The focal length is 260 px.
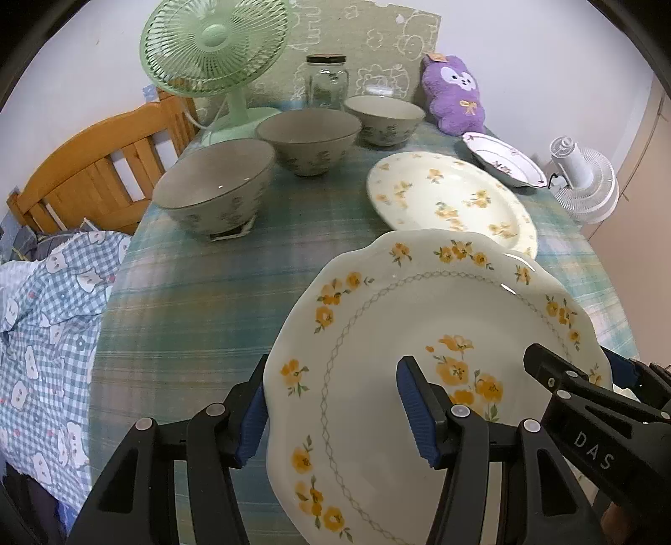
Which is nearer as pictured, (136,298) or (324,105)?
(136,298)

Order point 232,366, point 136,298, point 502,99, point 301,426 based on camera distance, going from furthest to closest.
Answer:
point 502,99, point 136,298, point 232,366, point 301,426

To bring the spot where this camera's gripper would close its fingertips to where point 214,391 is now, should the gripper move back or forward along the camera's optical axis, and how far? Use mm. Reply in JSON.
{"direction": "forward", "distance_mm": 38}

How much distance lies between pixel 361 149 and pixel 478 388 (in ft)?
1.18

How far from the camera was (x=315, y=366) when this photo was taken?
0.12 metres

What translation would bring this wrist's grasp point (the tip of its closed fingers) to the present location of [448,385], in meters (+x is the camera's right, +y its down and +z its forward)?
(0.063, 0.018, 0.000)

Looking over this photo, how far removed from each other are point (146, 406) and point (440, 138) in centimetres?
58.6

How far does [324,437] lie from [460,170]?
1.113ft

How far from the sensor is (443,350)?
140 mm

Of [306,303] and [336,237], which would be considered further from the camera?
[336,237]

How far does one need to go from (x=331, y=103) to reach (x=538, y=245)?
409mm

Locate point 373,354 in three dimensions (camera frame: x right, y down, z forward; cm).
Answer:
(1.9, 3.3, 13.3)

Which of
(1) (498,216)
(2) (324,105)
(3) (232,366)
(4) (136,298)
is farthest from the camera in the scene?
(2) (324,105)

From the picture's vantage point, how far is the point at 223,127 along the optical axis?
37.0 cm

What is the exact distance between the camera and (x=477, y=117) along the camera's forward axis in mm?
386

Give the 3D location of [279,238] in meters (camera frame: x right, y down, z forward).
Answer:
(-0.058, -0.053, 0.248)

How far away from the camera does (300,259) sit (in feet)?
0.77

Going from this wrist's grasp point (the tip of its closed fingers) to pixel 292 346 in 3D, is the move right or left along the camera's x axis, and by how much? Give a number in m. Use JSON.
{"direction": "left", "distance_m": 0.020}

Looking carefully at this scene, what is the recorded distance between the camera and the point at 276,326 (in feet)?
0.65

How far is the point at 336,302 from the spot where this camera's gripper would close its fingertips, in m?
0.03

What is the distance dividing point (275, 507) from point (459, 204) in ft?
1.16

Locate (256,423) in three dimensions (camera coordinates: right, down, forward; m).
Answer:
(-0.030, 0.048, 0.081)

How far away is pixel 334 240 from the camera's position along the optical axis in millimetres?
248

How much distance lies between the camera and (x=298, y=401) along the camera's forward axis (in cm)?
10.4

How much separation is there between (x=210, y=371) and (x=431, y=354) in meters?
0.16

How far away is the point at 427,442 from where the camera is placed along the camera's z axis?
70 mm
